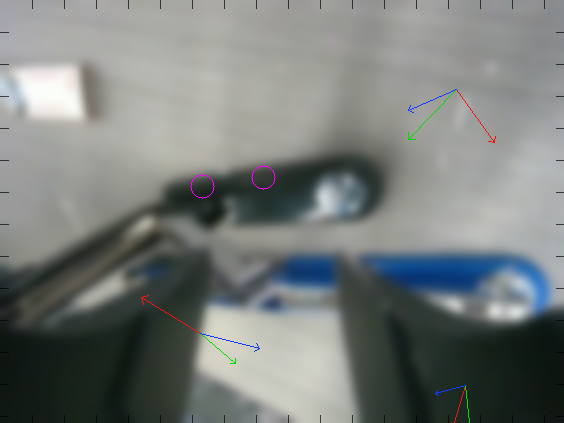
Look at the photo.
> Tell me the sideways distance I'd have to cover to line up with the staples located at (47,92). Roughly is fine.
Left by 183 millimetres.
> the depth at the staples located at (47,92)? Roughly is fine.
275 millimetres.
